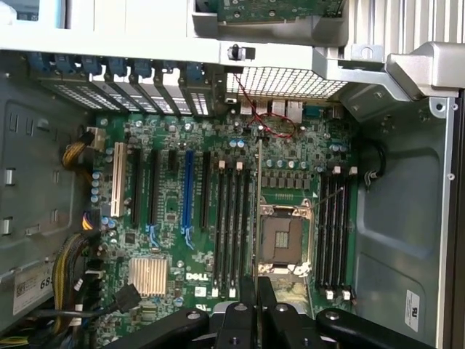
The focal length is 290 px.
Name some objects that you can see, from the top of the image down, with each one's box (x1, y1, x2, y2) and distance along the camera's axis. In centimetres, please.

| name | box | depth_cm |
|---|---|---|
| metal computer case | [0, 28, 465, 346] | 22.3 |
| green circuit board | [92, 111, 357, 345] | 34.1 |
| black cable connector | [78, 131, 95, 146] | 28.7 |
| yellow black cable bundle | [62, 132, 94, 182] | 27.5 |
| yellow black cable bundle | [52, 230, 98, 334] | 25.9 |
| silver heatsink | [129, 257, 168, 297] | 33.8 |
| black cable connector | [32, 284, 142, 318] | 29.1 |

